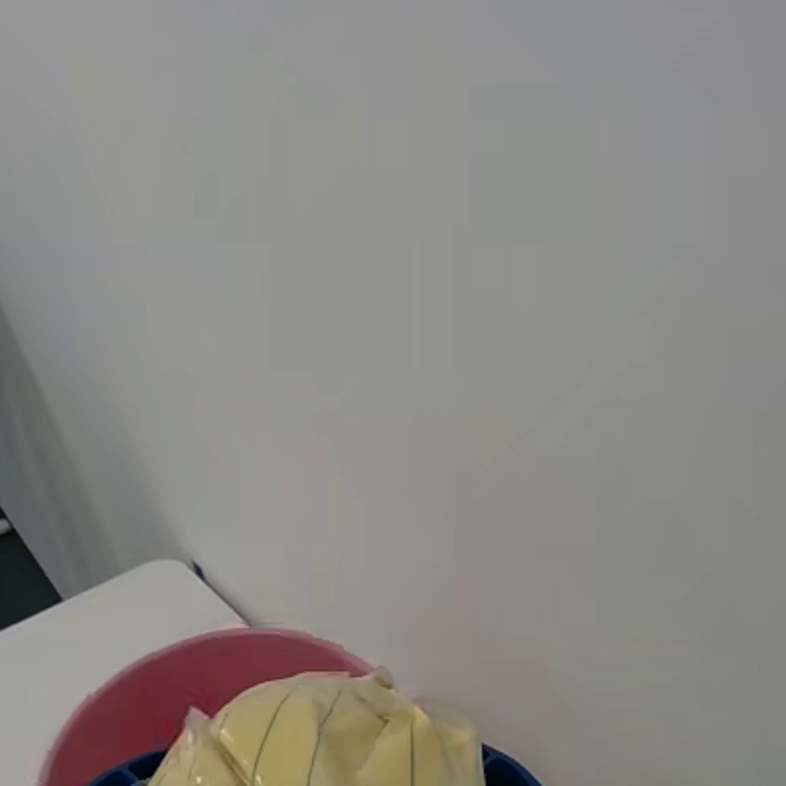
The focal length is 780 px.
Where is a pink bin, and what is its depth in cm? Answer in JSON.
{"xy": [153, 702], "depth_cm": 42.0}
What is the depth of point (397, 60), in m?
0.336
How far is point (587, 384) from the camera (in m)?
0.315
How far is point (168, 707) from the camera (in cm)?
42.7
